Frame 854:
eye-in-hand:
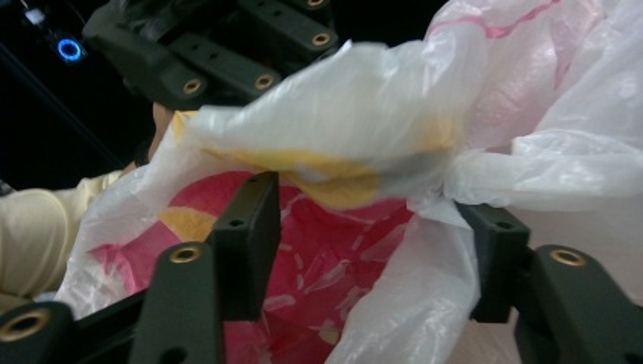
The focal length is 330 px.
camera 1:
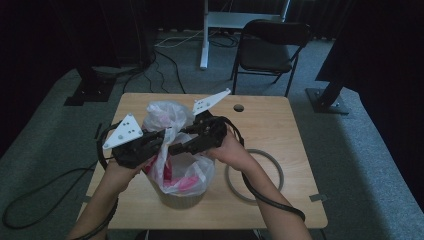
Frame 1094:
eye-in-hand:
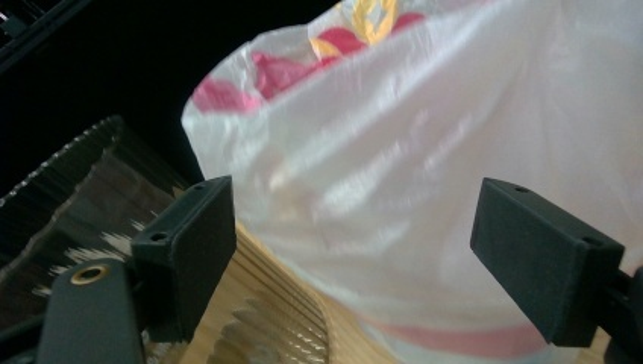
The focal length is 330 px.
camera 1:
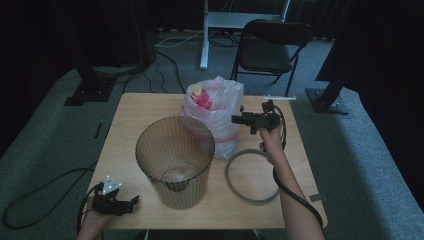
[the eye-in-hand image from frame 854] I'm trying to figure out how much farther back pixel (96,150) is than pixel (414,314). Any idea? 110.6 cm.
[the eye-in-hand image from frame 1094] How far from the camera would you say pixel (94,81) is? 94.5 cm.
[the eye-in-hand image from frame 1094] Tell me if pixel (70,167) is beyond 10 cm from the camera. Yes.
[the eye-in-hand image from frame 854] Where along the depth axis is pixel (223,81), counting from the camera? 11.4 cm.
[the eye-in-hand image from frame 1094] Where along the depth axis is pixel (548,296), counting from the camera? 7.2 cm.
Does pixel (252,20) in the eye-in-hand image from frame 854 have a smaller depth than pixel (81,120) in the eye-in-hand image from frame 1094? Yes.
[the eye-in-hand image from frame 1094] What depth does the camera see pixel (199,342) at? 19.8 cm.
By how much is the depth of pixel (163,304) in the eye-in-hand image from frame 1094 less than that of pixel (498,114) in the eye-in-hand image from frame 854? 4.9 cm.
